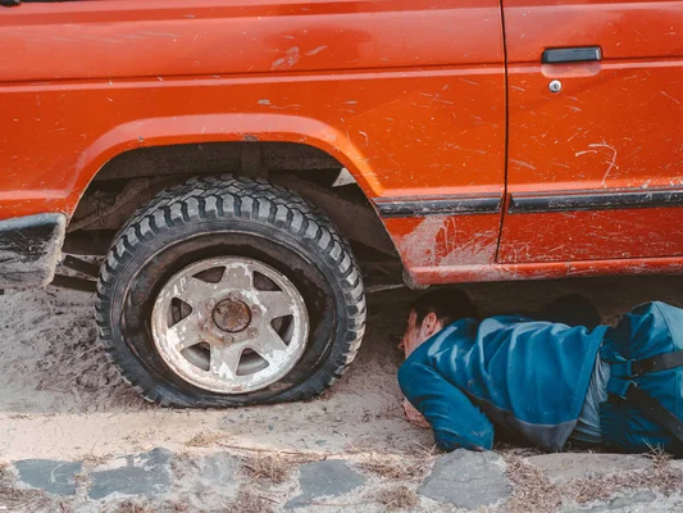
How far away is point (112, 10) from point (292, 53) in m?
0.59

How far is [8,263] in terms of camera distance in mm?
3328

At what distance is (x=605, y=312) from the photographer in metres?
4.42

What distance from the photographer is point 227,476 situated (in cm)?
324

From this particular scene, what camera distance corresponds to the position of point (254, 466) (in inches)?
129

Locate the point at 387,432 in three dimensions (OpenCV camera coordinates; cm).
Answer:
(17, 65, 359)

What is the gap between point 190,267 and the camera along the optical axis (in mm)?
3504

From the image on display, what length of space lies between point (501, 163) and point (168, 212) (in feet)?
3.82

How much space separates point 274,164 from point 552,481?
58.8 inches

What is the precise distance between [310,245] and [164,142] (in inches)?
24.8

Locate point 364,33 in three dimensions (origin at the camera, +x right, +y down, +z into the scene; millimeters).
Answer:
(74, -715, 3131)

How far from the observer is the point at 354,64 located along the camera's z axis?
124 inches

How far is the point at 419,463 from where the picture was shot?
3261 mm

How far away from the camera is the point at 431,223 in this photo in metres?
3.41

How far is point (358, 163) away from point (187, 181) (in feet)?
2.17

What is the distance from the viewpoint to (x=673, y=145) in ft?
10.8

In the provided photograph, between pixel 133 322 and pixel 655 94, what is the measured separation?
199cm

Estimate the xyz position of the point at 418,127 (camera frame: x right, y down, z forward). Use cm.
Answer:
(26, -43, 324)
